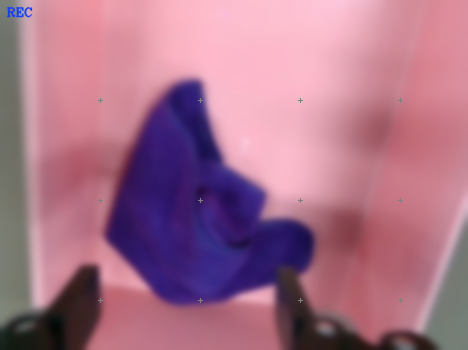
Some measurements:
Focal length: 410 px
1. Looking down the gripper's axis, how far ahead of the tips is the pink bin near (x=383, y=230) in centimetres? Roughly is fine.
14
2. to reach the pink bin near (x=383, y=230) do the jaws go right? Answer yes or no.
Yes.
